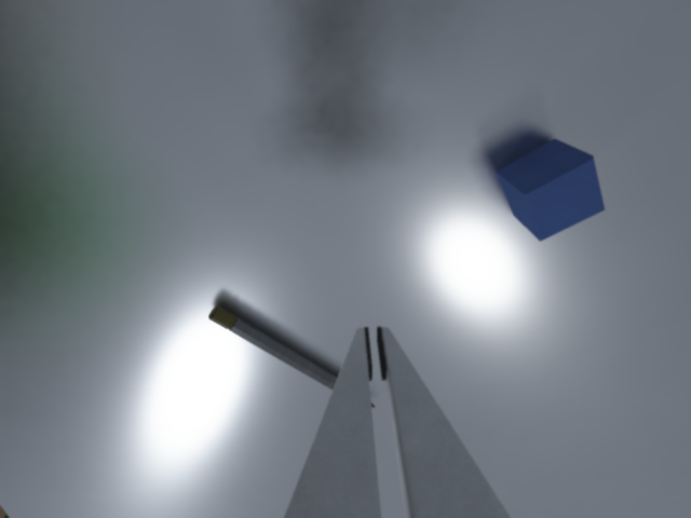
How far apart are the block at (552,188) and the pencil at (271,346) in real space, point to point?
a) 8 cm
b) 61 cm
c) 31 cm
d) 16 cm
d)

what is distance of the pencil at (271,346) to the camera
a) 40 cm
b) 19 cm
b)

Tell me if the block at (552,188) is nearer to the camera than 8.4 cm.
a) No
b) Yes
a)

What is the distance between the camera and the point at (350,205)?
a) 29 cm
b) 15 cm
b)

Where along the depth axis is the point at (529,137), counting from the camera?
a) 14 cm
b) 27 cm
a)

